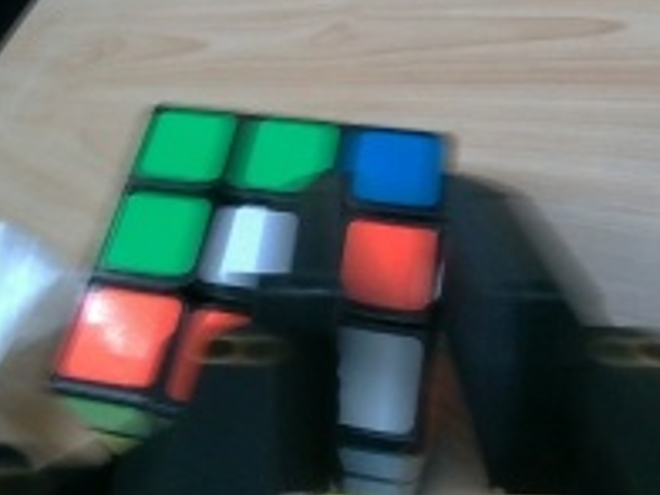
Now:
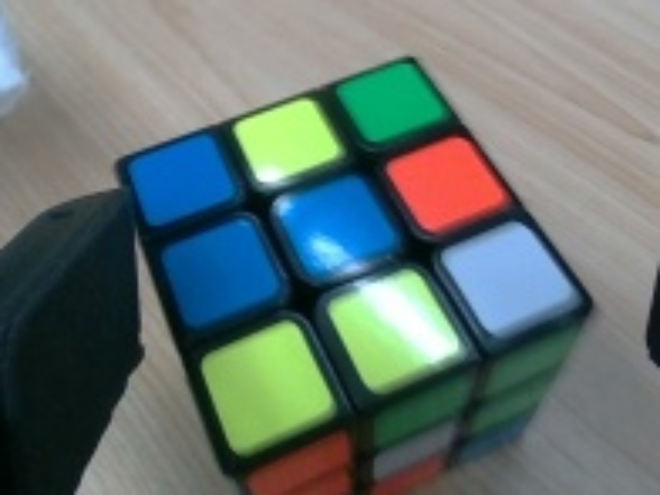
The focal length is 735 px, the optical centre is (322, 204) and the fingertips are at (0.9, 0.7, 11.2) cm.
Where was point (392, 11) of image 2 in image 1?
[360, 61]
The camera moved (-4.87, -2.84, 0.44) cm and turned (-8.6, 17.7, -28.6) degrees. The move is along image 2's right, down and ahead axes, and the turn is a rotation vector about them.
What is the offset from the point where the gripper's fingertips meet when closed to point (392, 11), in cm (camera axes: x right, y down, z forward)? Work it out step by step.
Same point in image 1: (360, 61)
Lens distortion: small
Corrected for the turn = (360, 61) rotated by (8.6, -17.7, 28.6) degrees = (232, -77)
Disparity in x = 232 - 392 = -160 px
Pixels from centre = 232 - 322 = -90 px
Depth = (focal length · move right - pixels from centre · move ahead) / disparity = (735 · (-4.87) - (-90) · 0.44) / (-160) = (-3579.45 - (-39.6)) / (-160) = -3539.85 / (-160) = 22.1 cm
Right of the camera = (x - centre x) · depth / focal length = (392 - 322) · 22.1 / 735 = 2.1 cm
Down from the camera = (y - centre y) · depth / focal length = (11 - 204) · 22.1 / 735 = -5.8 cm
Offset = (right, down, depth) - fingertips = (2.1, -5.8, 22.1) - (0.9, 0.7, 11.2) = (1.2, -6.5, 10.9) cm
Between the fingers? no
